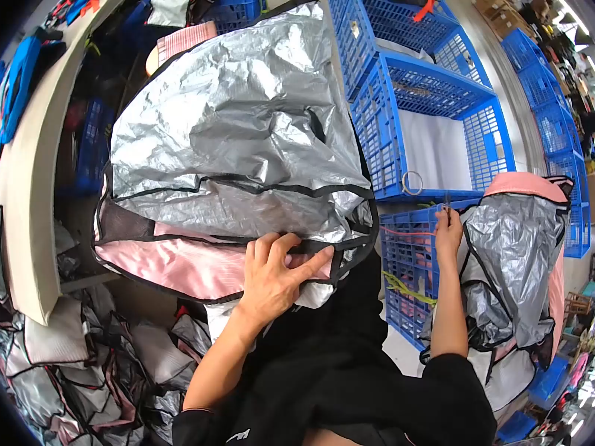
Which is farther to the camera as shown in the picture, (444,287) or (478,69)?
(478,69)

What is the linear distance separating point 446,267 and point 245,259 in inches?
16.27

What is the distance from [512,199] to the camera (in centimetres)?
36.0

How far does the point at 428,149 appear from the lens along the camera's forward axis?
1.137 m

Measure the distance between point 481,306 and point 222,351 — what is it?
1.931 ft

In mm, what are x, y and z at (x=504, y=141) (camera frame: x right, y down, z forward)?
(1098, -438, 775)

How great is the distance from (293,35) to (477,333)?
0.806m

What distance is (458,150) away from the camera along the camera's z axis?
112.2cm

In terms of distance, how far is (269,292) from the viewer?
1.059 ft

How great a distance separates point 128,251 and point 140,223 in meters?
0.062

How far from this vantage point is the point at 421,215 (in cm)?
71.7

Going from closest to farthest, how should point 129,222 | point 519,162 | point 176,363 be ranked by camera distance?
point 129,222, point 176,363, point 519,162

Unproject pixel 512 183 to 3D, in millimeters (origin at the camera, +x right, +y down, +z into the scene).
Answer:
(591, -110, 407)

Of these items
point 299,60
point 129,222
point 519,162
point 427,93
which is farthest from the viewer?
point 519,162

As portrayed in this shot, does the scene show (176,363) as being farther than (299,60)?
Yes

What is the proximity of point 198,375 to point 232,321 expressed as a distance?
0.407ft

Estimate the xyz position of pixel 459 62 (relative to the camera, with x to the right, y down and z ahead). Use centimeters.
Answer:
(104.7, -106.2, 92.1)

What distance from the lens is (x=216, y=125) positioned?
0.186 meters

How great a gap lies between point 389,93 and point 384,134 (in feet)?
0.594

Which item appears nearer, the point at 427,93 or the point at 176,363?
the point at 176,363

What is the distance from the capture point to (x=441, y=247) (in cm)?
43.7

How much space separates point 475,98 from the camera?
841mm

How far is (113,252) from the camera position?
1.099 feet
